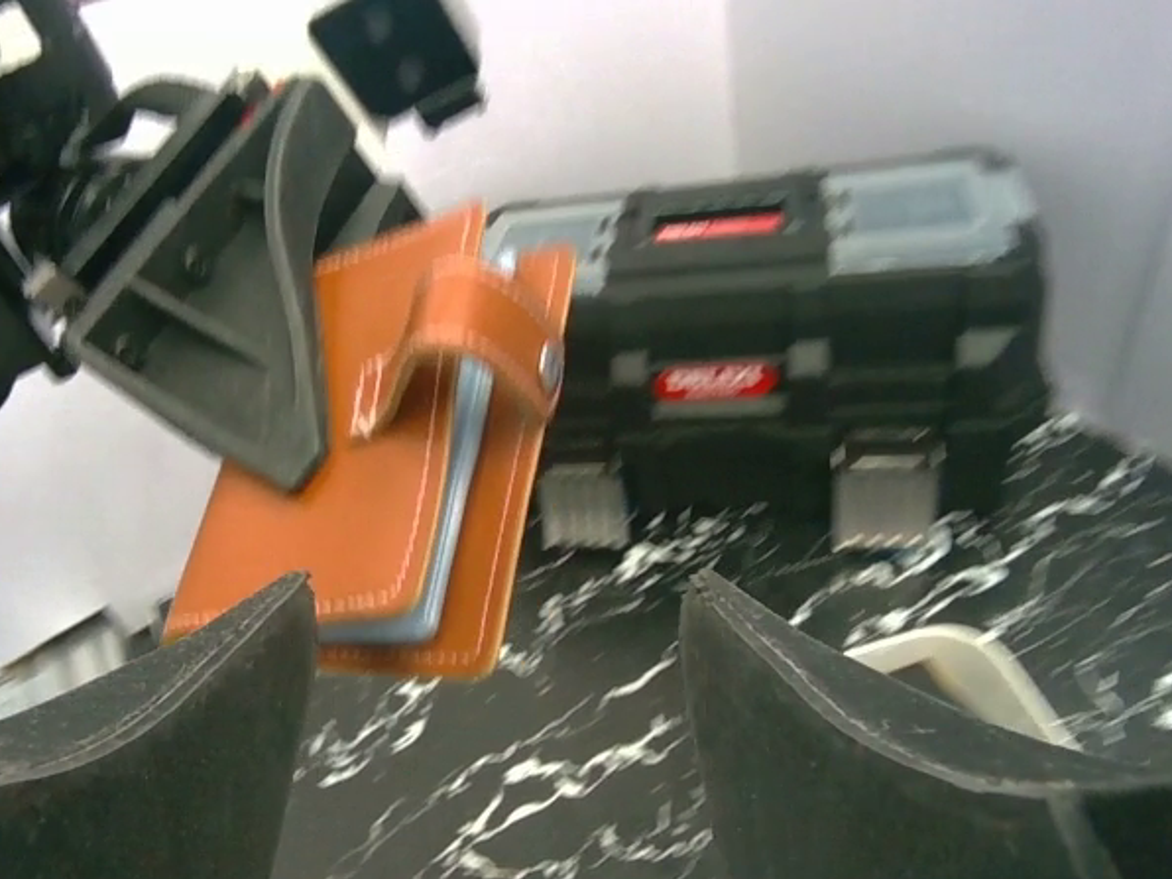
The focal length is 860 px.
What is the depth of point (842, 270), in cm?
53.3
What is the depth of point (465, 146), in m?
0.706
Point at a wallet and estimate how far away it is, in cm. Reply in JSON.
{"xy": [398, 529], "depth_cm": 15.9}
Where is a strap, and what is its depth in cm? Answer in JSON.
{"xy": [478, 319], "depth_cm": 15.5}
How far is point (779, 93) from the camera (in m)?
0.766
